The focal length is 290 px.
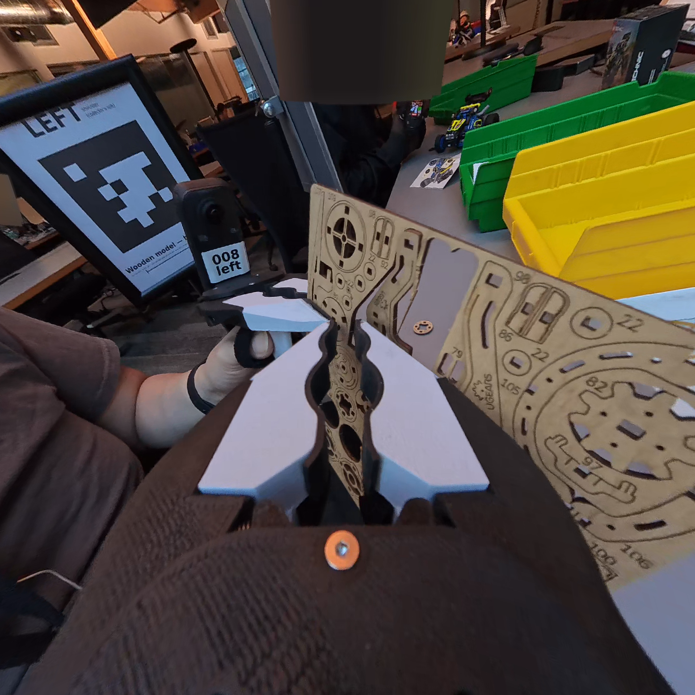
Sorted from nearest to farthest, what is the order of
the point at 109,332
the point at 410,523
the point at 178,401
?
the point at 410,523 < the point at 178,401 < the point at 109,332

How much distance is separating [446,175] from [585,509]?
717mm

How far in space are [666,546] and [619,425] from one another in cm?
3.3

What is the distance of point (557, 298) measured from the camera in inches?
3.10

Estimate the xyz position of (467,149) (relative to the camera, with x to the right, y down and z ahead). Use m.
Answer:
(0.221, -0.365, 0.537)

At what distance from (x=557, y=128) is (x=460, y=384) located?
0.63 m

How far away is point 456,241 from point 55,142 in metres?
0.62

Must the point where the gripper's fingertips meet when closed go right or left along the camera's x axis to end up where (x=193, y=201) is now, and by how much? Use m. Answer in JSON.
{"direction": "left", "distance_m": 0.116}

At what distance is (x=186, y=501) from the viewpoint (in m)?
0.06

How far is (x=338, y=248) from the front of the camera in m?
0.14

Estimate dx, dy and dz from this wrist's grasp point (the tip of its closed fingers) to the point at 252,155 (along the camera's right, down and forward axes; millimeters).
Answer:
(-306, -605, 787)

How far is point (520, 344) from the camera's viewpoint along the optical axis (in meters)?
0.09

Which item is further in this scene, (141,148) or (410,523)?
(141,148)

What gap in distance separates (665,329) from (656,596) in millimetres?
175

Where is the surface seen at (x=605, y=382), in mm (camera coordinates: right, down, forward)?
(66, 9, 75)

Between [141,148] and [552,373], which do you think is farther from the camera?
[141,148]

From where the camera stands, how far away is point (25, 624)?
21.0cm

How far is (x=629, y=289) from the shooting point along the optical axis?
0.24 m

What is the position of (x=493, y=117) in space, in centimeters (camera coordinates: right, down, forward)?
(39.6, -62.5, 79.3)

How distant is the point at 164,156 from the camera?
50.1 centimetres

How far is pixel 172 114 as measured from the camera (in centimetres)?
482.1

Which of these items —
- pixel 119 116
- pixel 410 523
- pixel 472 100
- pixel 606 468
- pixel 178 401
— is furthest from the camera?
pixel 472 100

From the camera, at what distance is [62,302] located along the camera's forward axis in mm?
1992

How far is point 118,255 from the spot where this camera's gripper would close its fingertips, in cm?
55.9

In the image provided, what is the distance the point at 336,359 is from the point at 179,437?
0.978ft

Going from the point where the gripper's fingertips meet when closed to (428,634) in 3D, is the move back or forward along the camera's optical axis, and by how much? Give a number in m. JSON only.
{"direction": "back", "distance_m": 0.112}

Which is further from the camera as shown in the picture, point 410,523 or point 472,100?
point 472,100
